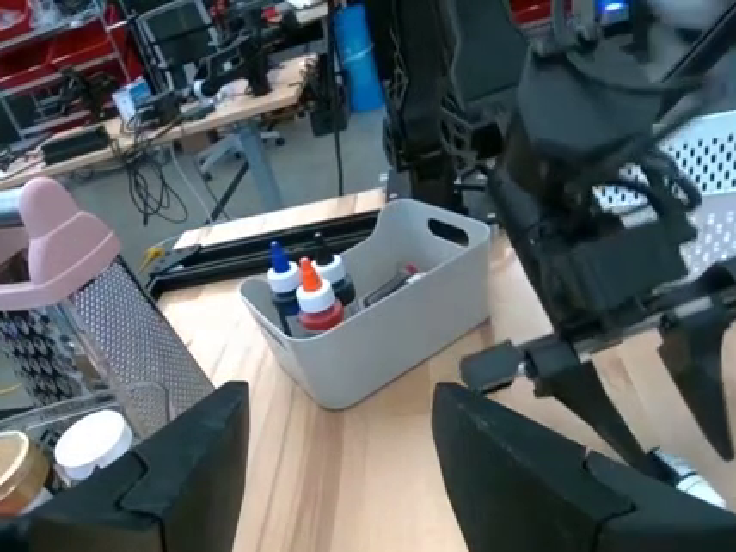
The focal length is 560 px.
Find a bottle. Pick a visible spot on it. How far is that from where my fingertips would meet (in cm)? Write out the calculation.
Where the fingertips would meet: pixel (345, 411), depth ≈ 11.0 cm
Bottle: pixel (320, 308), depth ≈ 41.2 cm
Forward = object depth − fingertip depth = 41.2 − 11.0 = 30.2 cm
Right of the fingertips ≈ 1.0 cm
Down from the fingertips ≈ -2.3 cm
Distance = √(forward² + right² + down²) = √(30.2² + 1.0² + (-2.3)²) = 30.3 cm
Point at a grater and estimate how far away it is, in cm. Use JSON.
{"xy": [88, 341], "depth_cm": 37.5}
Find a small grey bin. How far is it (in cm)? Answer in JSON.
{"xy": [344, 361], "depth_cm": 41.4}
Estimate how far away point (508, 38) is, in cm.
35.9
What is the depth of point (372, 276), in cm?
53.3
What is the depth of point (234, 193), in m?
3.244
